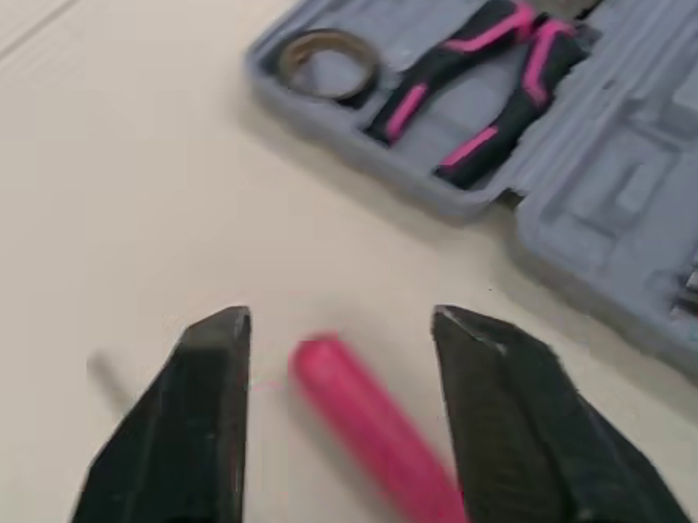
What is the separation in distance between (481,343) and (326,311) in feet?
0.471

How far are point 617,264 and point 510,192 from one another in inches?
1.86

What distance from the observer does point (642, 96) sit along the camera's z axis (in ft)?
0.830

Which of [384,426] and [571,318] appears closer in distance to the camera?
[384,426]

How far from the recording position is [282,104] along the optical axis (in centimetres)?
24.5

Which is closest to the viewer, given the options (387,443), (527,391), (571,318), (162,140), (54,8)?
(527,391)

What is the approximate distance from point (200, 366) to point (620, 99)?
0.223 metres

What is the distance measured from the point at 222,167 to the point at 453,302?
0.349 feet

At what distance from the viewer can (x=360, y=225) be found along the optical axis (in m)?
0.241

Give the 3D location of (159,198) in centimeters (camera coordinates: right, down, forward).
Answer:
(-7.6, -2.5, 24.2)

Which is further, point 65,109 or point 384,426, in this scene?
point 65,109

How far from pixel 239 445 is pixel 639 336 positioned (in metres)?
0.176

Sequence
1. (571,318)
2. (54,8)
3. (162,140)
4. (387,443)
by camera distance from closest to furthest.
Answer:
1. (387,443)
2. (571,318)
3. (162,140)
4. (54,8)

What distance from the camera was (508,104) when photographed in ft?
0.820

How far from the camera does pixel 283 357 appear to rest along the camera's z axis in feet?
0.704

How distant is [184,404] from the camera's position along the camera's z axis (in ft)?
0.225

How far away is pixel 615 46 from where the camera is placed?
26.3cm

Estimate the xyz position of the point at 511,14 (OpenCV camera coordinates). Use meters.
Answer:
(0.068, -0.104, 0.268)

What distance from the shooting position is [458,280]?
0.232 meters

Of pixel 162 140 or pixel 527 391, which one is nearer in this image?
pixel 527 391

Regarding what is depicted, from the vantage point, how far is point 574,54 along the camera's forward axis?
26.3 cm

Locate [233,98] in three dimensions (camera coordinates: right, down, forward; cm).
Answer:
(-5.1, -7.1, 26.9)

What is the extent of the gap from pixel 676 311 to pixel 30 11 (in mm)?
310
